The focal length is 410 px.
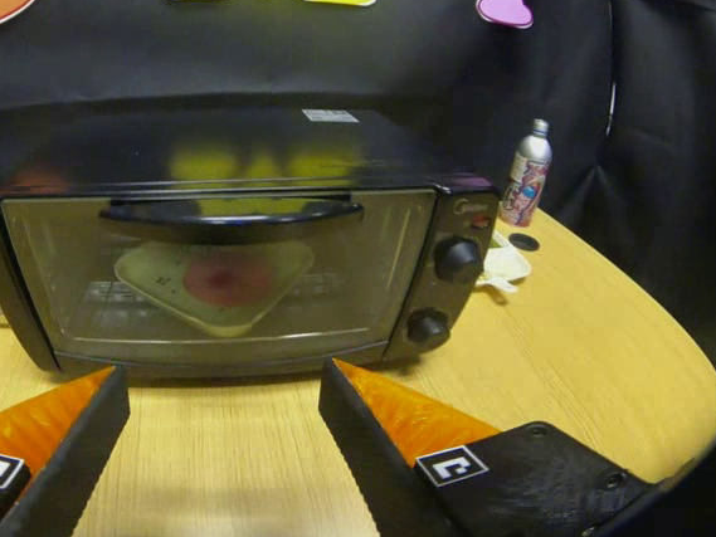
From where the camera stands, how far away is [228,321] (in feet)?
0.840

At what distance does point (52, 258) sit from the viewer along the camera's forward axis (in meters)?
0.180

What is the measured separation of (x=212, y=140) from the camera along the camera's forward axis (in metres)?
0.257

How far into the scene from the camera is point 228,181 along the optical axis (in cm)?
20.0

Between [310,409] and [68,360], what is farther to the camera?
[310,409]

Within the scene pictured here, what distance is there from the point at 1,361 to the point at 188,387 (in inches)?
6.73

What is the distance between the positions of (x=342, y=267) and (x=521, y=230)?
456 mm

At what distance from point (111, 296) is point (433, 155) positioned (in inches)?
9.77

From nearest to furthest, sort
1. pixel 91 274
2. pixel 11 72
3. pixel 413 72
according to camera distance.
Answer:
pixel 91 274
pixel 11 72
pixel 413 72

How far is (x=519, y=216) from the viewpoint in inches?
24.06

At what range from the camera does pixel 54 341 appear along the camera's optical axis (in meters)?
0.219

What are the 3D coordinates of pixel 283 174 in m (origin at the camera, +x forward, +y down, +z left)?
(0.218, -0.060, 0.041)

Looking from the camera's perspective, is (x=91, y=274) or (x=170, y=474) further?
(x=170, y=474)

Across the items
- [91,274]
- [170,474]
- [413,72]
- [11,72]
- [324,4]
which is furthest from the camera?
[413,72]

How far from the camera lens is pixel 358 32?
0.522 m

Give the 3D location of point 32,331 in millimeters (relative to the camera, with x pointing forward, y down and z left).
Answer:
(204, 60, 211)

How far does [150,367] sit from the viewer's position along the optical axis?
261mm

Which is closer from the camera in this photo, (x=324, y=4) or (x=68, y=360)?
(x=68, y=360)

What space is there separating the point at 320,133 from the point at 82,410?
273mm

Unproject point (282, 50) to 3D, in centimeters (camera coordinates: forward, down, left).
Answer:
(49.4, -35.3, 9.0)

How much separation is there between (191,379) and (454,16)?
2.375 feet

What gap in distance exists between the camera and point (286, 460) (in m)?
0.259

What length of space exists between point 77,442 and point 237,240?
133 millimetres
